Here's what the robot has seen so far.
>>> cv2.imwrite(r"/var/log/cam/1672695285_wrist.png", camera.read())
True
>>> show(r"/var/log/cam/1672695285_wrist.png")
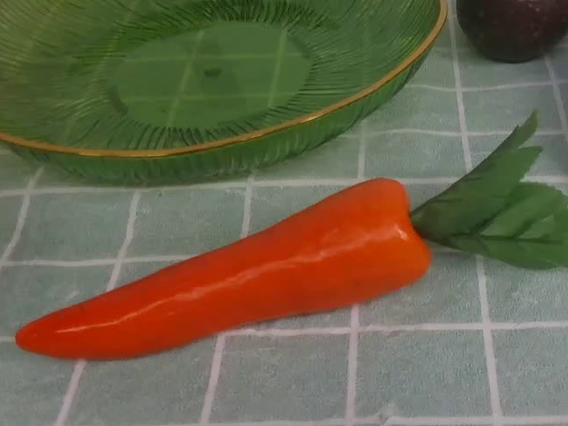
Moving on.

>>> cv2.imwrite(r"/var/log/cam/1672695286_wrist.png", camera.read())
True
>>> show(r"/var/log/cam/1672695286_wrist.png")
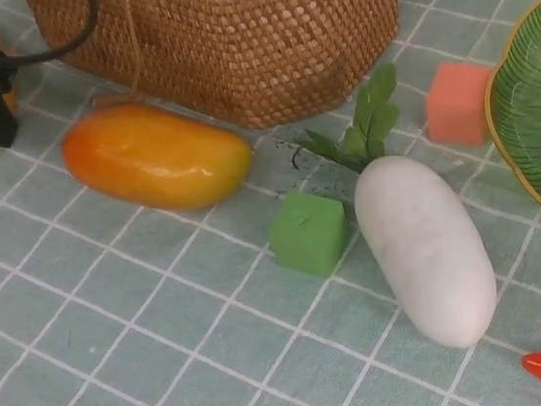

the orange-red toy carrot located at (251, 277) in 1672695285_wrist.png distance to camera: 27.6cm.
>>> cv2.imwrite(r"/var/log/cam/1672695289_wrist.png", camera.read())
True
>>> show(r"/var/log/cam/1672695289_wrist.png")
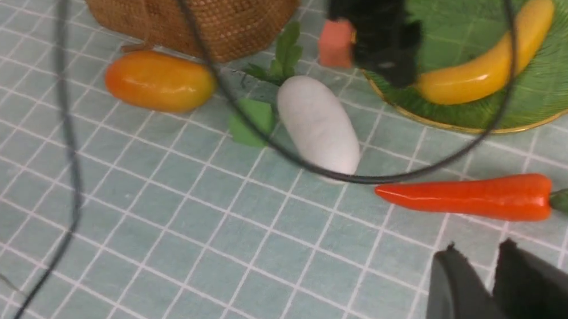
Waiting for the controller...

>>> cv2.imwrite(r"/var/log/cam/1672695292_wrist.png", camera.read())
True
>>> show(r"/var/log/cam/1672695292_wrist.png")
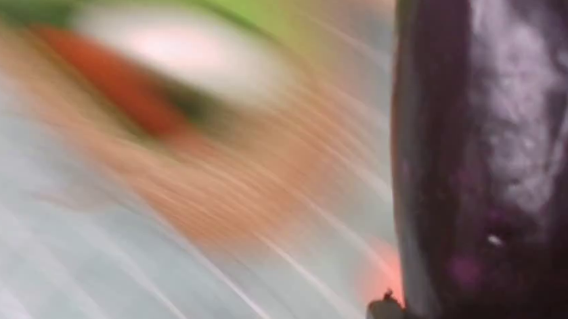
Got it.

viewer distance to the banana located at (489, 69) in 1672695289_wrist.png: 48.1cm.
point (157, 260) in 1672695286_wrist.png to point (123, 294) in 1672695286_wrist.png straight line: 3.1cm.
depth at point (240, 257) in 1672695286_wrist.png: 54.9cm.
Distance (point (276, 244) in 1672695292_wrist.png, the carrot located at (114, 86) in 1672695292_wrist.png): 15.7cm.
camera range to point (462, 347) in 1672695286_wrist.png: 46.0cm.
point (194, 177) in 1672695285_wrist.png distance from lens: 36.1cm.
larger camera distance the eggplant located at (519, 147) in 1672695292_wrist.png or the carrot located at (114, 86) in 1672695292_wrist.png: The carrot.
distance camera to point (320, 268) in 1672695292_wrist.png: 42.2cm.
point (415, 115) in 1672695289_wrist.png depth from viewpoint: 49.8cm.
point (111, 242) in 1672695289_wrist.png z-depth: 50.5cm.
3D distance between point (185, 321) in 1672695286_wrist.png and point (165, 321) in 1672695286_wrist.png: 1.2cm.
